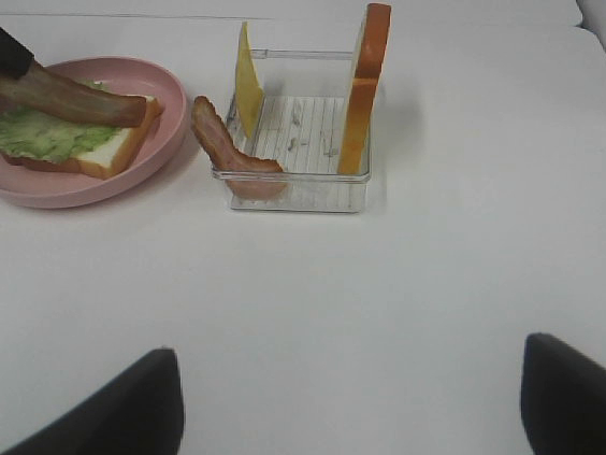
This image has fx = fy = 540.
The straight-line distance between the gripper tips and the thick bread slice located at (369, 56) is 13.8in.
